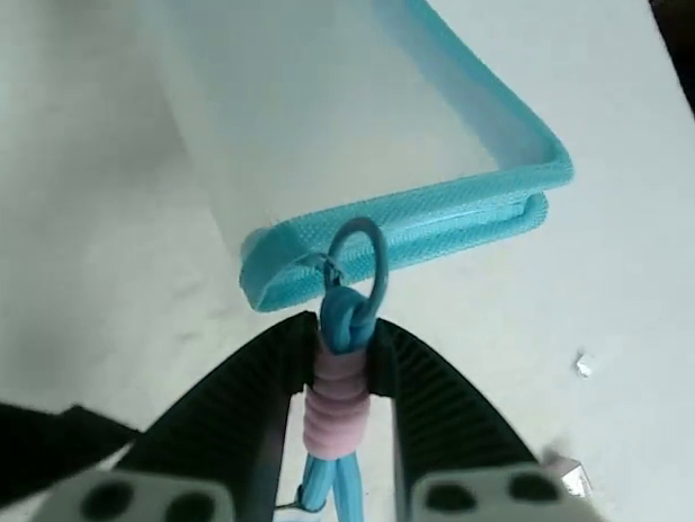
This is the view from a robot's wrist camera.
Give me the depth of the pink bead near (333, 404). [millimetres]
125 millimetres.

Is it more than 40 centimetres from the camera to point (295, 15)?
No.

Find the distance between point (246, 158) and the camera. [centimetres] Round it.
25 centimetres.

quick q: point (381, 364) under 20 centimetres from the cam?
Yes.

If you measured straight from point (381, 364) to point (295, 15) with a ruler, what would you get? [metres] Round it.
0.21 metres.

